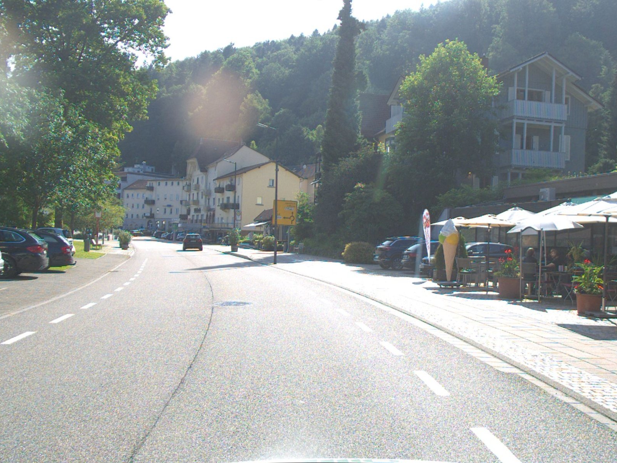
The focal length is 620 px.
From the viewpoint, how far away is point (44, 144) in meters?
23.8

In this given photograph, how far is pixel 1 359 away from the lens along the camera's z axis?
7.39m

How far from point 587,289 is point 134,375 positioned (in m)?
10.2

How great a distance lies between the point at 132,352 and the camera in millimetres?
7945

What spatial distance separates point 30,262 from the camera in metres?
19.0

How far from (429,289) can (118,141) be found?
47.7 m

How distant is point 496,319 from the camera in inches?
451

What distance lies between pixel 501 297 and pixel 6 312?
459 inches

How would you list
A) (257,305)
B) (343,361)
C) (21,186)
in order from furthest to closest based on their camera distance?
(21,186)
(257,305)
(343,361)

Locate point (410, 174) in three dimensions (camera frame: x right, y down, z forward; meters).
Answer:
(6.72, -3.61, 41.00)

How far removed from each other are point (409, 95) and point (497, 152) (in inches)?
298

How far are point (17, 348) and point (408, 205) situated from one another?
3749cm

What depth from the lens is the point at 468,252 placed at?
2371cm

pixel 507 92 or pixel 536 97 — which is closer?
pixel 507 92

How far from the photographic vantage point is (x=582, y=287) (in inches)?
529

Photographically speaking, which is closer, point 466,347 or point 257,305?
point 466,347

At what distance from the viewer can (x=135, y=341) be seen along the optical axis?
882cm

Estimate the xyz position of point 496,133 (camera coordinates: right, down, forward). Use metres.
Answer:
(13.36, -6.62, 43.88)

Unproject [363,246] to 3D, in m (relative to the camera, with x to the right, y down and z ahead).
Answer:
(3.15, 0.82, 35.32)

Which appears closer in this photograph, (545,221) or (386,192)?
(545,221)

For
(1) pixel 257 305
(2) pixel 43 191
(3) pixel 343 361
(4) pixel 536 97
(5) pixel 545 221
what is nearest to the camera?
(3) pixel 343 361

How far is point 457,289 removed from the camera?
18.2m

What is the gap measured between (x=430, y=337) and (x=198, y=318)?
4310 millimetres
